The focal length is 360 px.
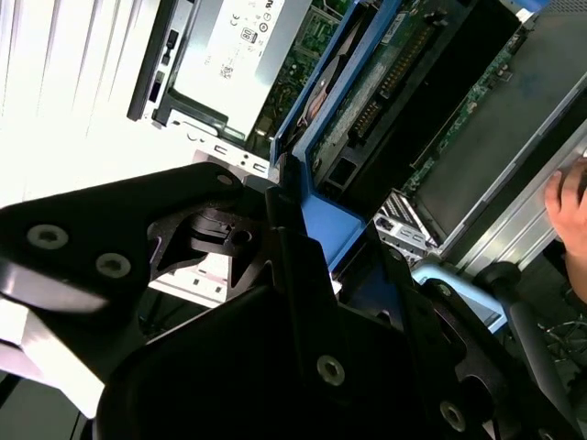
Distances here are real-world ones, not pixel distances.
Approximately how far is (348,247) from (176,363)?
0.09m

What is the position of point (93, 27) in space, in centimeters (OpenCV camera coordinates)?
(-23.5, -22.6, 42.3)

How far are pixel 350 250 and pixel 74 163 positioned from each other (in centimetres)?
49.8

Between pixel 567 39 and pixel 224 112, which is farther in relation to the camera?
pixel 567 39

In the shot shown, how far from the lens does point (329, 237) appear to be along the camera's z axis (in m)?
0.14

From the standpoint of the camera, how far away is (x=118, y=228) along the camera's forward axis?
0.254 feet

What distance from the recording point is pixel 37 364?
0.07 metres

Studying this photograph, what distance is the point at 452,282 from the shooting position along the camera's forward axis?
583 mm

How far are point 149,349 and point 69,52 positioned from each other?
1.635 feet

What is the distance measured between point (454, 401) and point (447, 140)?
0.46 metres

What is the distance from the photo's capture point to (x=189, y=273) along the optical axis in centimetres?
60.7

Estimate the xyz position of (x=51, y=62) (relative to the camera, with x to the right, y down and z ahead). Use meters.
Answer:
(-0.295, -0.191, 0.440)

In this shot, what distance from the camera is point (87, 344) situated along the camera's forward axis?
0.213ft

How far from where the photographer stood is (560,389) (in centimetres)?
52.0

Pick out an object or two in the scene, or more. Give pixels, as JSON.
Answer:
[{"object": "disk", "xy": [385, 82]}]

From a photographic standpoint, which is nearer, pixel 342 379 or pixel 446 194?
pixel 342 379

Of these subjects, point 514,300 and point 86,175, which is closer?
point 86,175

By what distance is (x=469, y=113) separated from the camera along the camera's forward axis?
18.31 inches
